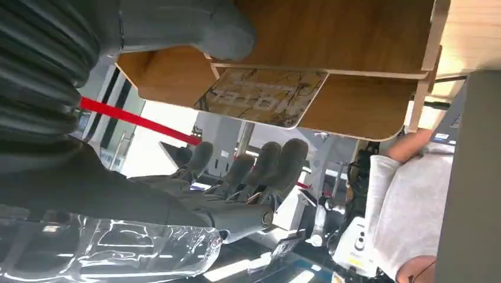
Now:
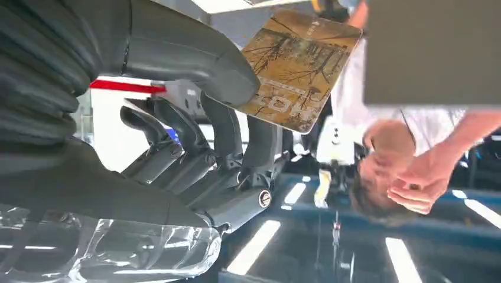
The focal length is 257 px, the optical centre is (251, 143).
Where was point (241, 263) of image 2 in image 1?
out of view
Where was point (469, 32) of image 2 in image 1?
out of view
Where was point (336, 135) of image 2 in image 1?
[361, 239]
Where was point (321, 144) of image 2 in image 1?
[342, 244]
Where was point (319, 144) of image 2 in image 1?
[340, 243]
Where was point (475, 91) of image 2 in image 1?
out of view
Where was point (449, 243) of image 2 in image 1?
out of view
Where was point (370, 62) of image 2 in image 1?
[442, 272]
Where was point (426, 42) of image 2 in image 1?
out of view
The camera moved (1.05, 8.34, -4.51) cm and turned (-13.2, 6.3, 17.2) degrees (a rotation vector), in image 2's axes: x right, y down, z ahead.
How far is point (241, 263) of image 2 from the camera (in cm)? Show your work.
Same point in image 1: out of view, so can't triangulate
Estimated depth ≈ 283.9 cm
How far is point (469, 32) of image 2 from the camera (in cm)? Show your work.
Same point in image 1: out of view, so can't triangulate
Estimated depth ≈ 21.8 cm
